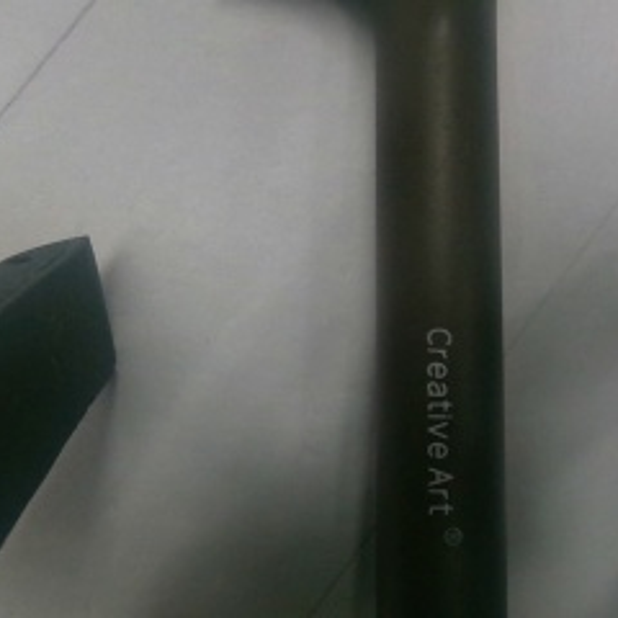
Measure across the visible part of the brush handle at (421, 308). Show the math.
Real span ≈ 1.7 cm
Endpoints: (379, 308), (498, 308)
Span in pixels = 498 - 379 = 119 px
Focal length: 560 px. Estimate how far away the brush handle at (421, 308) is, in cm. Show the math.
Depth = focal length · real span / span in pixels = 560 · 1.7 / 119 = 8.0 cm
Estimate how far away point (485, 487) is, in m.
0.08
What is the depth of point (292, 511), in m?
0.09
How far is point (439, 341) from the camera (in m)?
0.08
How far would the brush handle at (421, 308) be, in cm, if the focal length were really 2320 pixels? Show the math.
Depth = focal length · real span / span in pixels = 2320 · 1.7 / 119 = 33.1 cm
